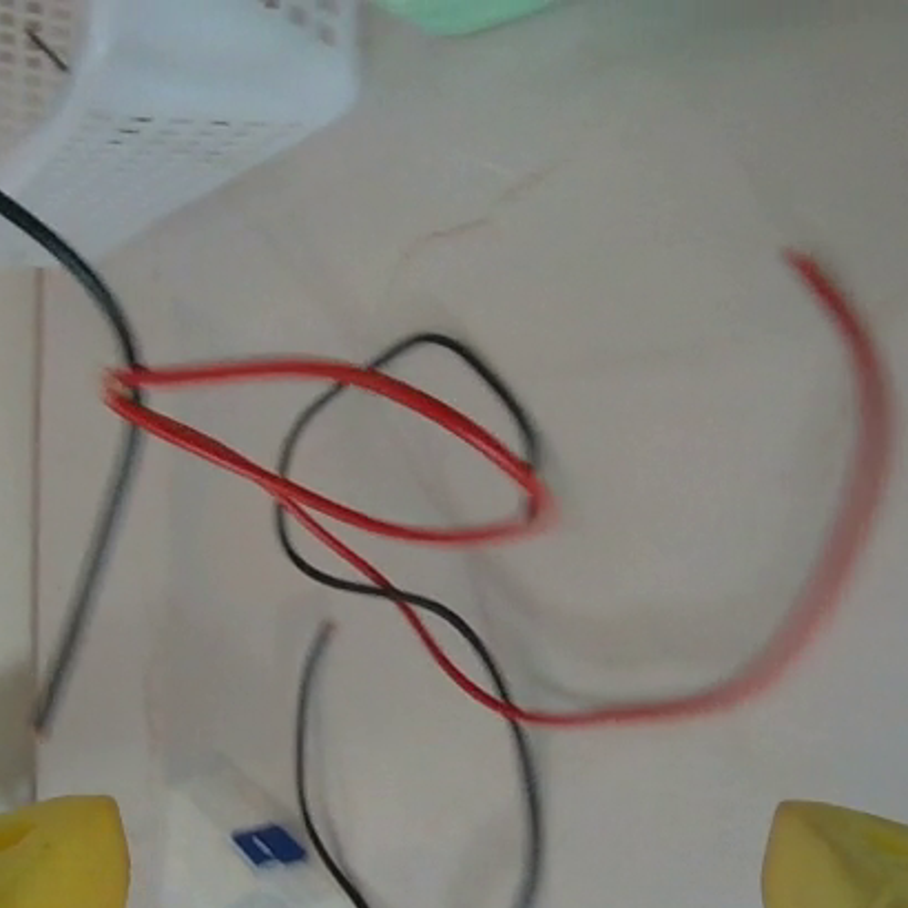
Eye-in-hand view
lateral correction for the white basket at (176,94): Left by 7.9 centimetres
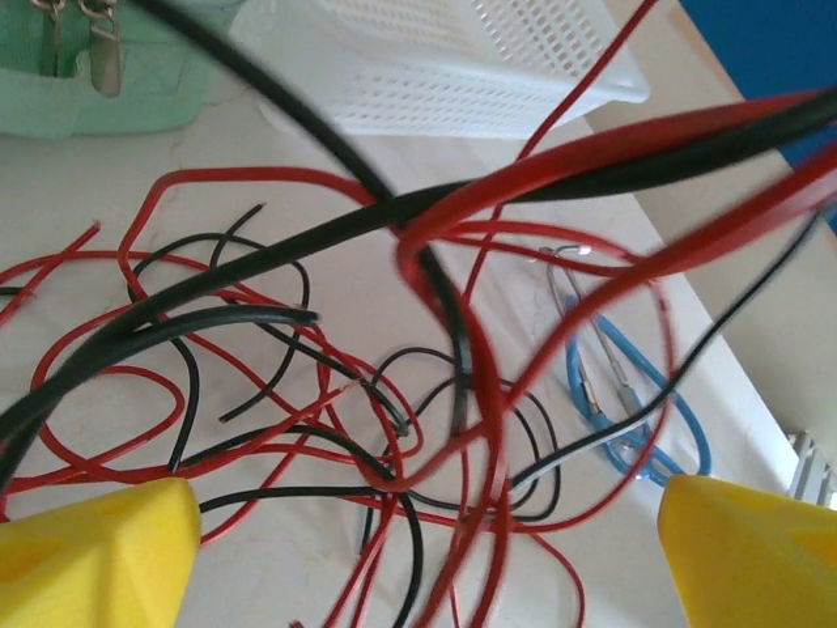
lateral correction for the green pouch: Left by 11.6 centimetres
